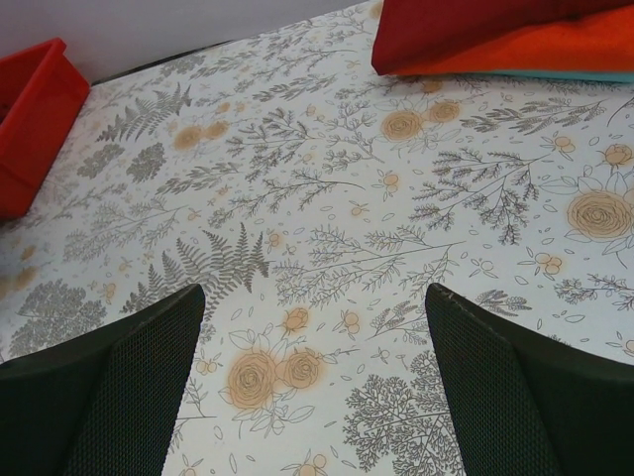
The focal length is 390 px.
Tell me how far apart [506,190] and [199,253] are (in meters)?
0.28

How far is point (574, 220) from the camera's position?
275 mm

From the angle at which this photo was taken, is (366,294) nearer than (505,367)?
No

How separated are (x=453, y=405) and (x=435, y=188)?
23.4 cm

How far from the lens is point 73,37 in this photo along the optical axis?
605 millimetres

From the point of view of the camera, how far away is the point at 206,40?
0.60 m

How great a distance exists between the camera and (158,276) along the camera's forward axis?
0.38 meters

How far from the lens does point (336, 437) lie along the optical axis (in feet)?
0.84

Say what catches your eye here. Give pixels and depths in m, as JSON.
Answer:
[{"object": "cover", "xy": [317, 239], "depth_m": 0.339}]

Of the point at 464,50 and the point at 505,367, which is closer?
the point at 505,367

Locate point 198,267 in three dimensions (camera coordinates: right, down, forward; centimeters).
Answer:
(-11.2, 2.3, 36.8)

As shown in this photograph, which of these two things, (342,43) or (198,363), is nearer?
(198,363)

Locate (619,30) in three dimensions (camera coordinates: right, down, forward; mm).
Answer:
(223, -156, 284)

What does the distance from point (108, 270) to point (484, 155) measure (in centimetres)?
38.3

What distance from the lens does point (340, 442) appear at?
0.832ft

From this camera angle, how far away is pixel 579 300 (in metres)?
0.25

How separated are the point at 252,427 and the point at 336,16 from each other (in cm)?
48.8

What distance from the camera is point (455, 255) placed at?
0.955 feet
